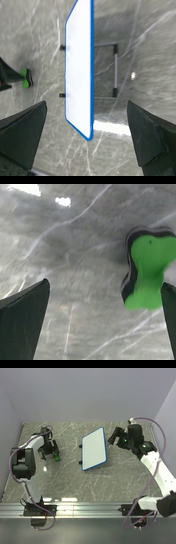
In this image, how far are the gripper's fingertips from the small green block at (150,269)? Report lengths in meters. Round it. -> 0.04 m
